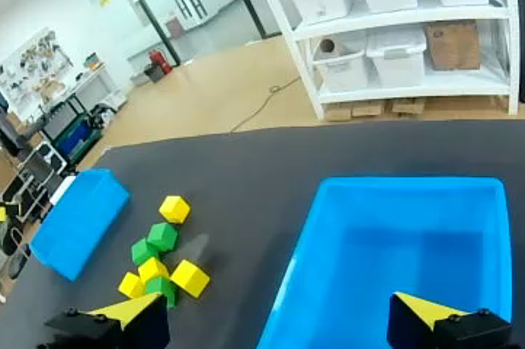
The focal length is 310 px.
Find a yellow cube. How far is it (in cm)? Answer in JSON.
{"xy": [186, 277], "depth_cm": 33.9}
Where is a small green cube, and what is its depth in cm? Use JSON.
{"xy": [165, 236], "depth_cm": 41.3}
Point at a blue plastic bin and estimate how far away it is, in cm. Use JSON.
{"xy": [73, 229], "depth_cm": 45.6}
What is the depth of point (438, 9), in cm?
106.0
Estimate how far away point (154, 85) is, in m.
4.13
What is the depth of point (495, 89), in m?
1.23
